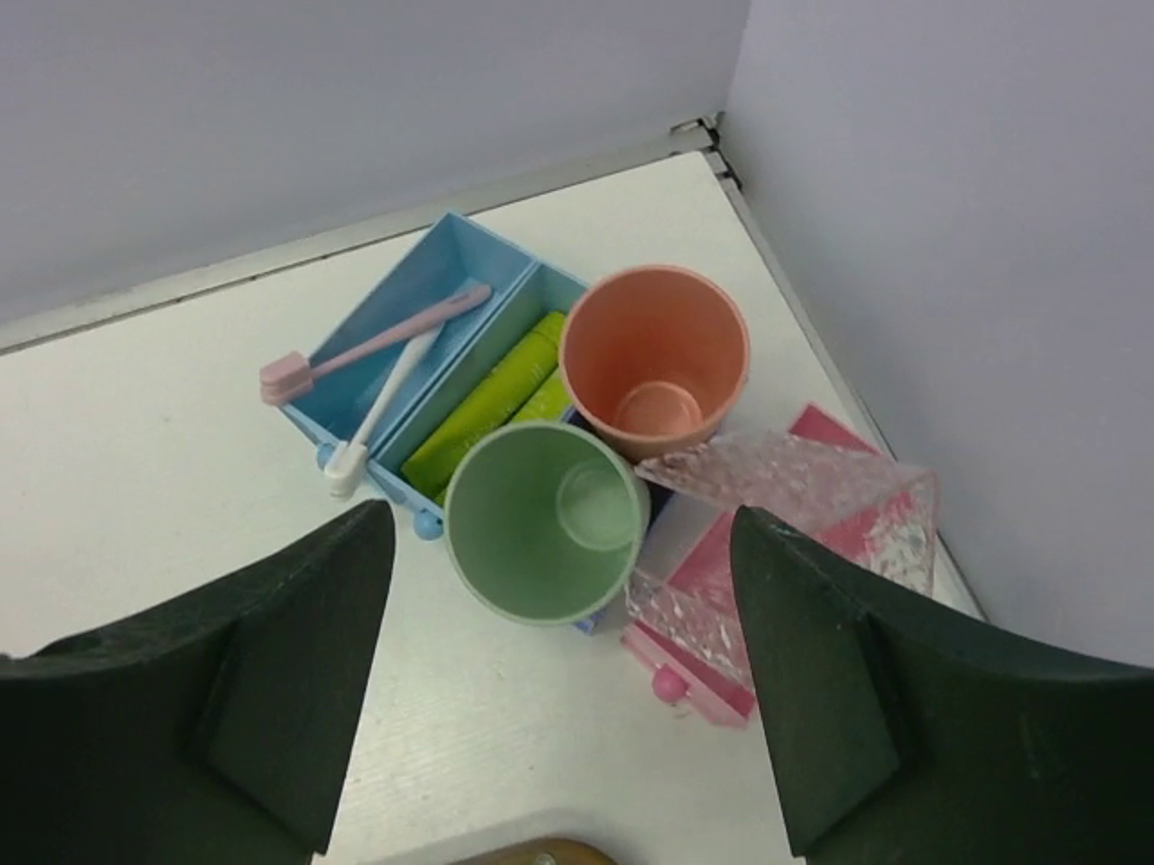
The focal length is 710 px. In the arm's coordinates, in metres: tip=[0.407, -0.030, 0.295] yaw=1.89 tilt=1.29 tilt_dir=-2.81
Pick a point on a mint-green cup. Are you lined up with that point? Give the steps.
Mint-green cup: at (547, 512)
Going straight down, the gripper lands at: (578, 665)
Gap right in the picture ≈ -0.018 m
Gap up in the picture ≈ 0.082 m
Picture right, in the arm's axes = (cos(yaw), sin(yaw)) = (cos(1.89), sin(1.89)) = (-0.314, 0.949)
Picture up, in the arm's axes = (-sin(yaw), cos(yaw)) = (-0.949, -0.314)
Move = gap right × picture right + gap up × picture up = -0.018 × (-0.314, 0.949) + 0.082 × (-0.949, -0.314) = (-0.072, -0.043) m
Goal = tip + move = (0.407, -0.030) + (-0.072, -0.043) = (0.335, -0.073) m
Distance to move = √((-0.072)² + (-0.043)²) = 0.084 m
Lined up (within 0.02 m)? 0.084 ≥ 0.02, so no
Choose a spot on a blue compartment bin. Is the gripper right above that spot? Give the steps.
Blue compartment bin: at (547, 289)
Going straight down, the gripper lands at: (578, 665)
Gap right in the picture ≈ -0.020 m
Gap up in the picture ≈ 0.227 m
Picture right, in the arm's axes = (cos(yaw), sin(yaw)) = (cos(1.89), sin(1.89)) = (-0.314, 0.949)
Picture up, in the arm's axes = (-sin(yaw), cos(yaw)) = (-0.949, -0.314)
Move = gap right × picture right + gap up × picture up = -0.020 × (-0.314, 0.949) + 0.227 × (-0.949, -0.314) = (-0.209, -0.090) m
Goal = tip + move = (0.407, -0.030) + (-0.209, -0.090) = (0.198, -0.120) m
Distance to move = √((-0.209)² + (-0.090)²) = 0.228 m
Lined up (within 0.02 m)? 0.228 ≥ 0.02, so no
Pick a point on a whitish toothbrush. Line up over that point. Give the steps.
Whitish toothbrush: at (347, 464)
Going straight down, the gripper lands at: (578, 665)
Gap right in the picture ≈ -0.120 m
Gap up in the picture ≈ 0.090 m
Picture right, in the arm's axes = (cos(yaw), sin(yaw)) = (cos(1.89), sin(1.89)) = (-0.314, 0.949)
Picture up, in the arm's axes = (-sin(yaw), cos(yaw)) = (-0.949, -0.314)
Move = gap right × picture right + gap up × picture up = -0.120 × (-0.314, 0.949) + 0.090 × (-0.949, -0.314) = (-0.048, -0.142) m
Goal = tip + move = (0.407, -0.030) + (-0.048, -0.142) = (0.359, -0.172) m
Distance to move = √((-0.048)² + (-0.142)²) = 0.150 m
Already lined up (within 0.02 m)? 0.150 ≥ 0.02, so no
